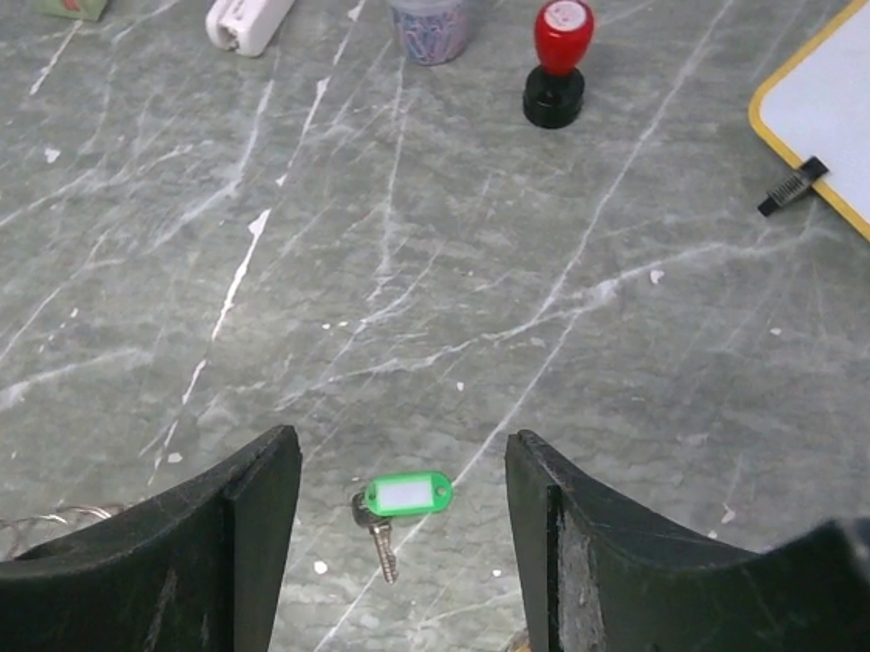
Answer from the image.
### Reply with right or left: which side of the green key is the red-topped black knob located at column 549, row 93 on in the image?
Right

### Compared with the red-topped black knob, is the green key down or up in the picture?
Down

